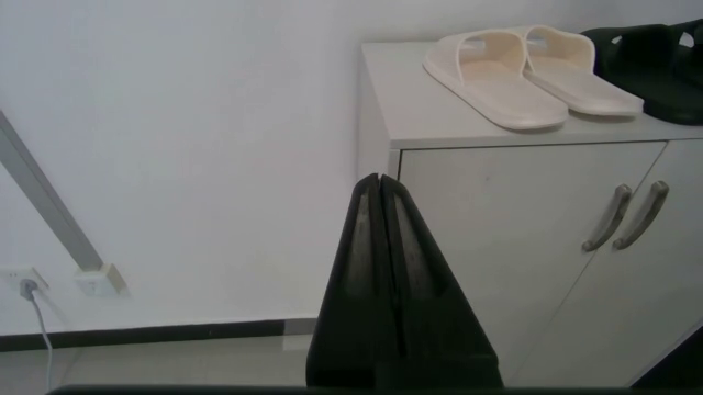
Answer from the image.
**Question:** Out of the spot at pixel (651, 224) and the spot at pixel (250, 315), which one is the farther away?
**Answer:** the spot at pixel (250, 315)

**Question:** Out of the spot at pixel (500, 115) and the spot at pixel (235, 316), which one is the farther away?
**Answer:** the spot at pixel (235, 316)

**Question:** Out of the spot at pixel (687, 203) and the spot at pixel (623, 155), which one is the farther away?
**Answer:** the spot at pixel (687, 203)

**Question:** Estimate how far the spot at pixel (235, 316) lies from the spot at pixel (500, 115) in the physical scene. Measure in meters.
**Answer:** about 0.663 m

